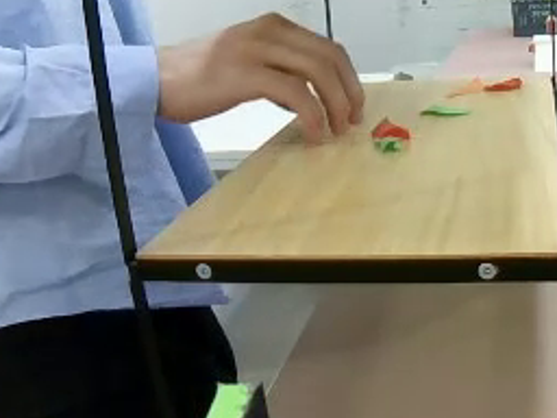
Query: Compare the point at 492,336 with the point at 320,25: which one is closer to the camera?
Result: the point at 492,336
Query: How far does the camera sit from the point at 120,216?
Result: 0.359m
Query: Estimate the camera's range to the point at 68,157.
Result: 0.460m
Query: Depth reading at the point at 468,7?
Result: 3.385m
Query: Tell me if the point at 11,123 is farther away than the point at 451,114.
Result: no
Query: Estimate the distance that separates the point at 492,336 and the point at 451,114.
Result: 0.169m
